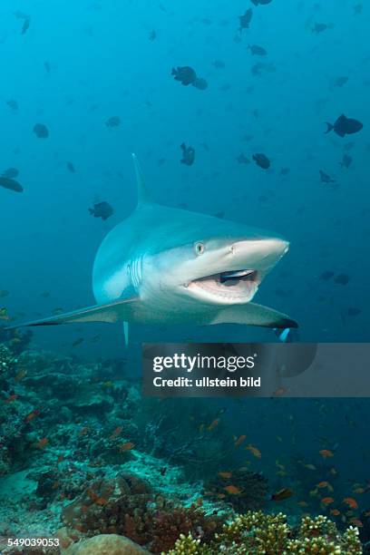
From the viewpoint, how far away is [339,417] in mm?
37219

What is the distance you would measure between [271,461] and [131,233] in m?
16.4

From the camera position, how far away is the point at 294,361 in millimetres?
14445

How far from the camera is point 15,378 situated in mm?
8016

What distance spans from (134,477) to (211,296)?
2.65 meters

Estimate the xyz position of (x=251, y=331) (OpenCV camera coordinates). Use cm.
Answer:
(831, 672, 5028)

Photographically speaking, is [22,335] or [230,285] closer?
[230,285]

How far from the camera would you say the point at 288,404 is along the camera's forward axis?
23.2m

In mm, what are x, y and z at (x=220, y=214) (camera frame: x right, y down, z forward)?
(1335, -2349, 15039)

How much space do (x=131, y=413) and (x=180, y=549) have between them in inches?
281

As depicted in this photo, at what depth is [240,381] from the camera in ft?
17.3

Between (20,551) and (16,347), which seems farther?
(16,347)

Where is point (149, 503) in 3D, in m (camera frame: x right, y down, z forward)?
(-0.39, 2.44, 4.35)

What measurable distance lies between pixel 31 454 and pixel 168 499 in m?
2.56

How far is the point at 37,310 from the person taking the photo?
244ft

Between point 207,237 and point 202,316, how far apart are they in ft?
5.29

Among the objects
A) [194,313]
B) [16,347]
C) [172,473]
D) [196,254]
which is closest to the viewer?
[196,254]

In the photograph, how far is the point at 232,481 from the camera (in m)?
6.18

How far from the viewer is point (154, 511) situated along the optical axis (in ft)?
13.1

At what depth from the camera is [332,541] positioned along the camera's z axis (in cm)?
304

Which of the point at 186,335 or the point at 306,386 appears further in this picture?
the point at 186,335

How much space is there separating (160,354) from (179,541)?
241 cm

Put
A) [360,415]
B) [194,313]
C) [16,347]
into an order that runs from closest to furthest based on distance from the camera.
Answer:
1. [194,313]
2. [16,347]
3. [360,415]
